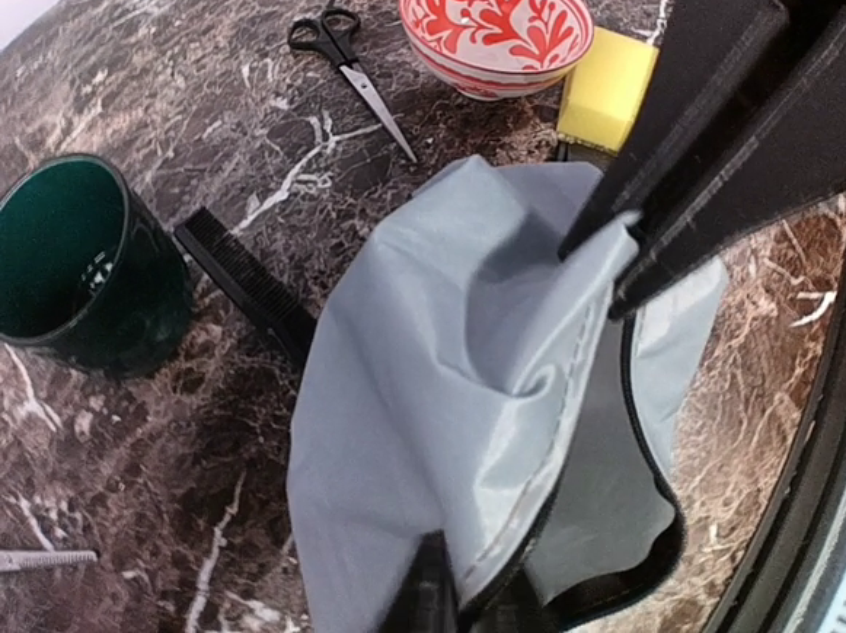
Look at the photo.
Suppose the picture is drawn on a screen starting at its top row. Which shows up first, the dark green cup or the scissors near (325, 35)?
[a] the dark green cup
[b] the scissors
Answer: b
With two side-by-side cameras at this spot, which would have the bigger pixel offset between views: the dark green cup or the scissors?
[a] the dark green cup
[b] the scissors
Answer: a
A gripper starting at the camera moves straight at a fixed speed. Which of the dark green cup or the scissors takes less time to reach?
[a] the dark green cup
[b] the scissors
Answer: a
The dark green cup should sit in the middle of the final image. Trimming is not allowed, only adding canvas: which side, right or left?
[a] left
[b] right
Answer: a
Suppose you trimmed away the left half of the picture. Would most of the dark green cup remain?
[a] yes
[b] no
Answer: b
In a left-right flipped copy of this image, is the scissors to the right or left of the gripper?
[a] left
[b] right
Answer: b
